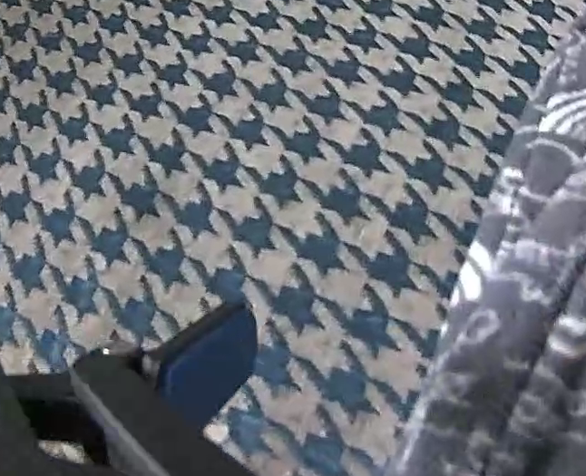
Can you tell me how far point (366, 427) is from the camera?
195 millimetres

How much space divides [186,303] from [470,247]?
9.7cm

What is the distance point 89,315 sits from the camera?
22.5 centimetres

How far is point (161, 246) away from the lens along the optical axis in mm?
237

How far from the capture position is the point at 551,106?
23.8 cm

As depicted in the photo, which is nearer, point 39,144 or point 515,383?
point 515,383

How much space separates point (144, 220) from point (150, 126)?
4.7cm

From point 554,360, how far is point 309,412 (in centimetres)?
7.6

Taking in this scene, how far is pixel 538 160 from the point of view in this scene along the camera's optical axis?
223 millimetres

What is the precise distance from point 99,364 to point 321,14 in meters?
0.240

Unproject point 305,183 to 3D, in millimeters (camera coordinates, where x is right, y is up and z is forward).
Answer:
(4, 20, 245)

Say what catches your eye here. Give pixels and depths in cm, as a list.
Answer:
- bed [167,72]: 29.1 cm

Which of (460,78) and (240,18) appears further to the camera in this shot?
(240,18)

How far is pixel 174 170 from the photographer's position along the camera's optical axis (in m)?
0.257

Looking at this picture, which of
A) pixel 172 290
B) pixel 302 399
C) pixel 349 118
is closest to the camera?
pixel 302 399

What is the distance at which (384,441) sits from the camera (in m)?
0.191

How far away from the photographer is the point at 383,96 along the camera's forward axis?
26.7 centimetres

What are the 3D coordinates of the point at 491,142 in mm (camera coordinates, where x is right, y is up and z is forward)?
(75, 36, 247)
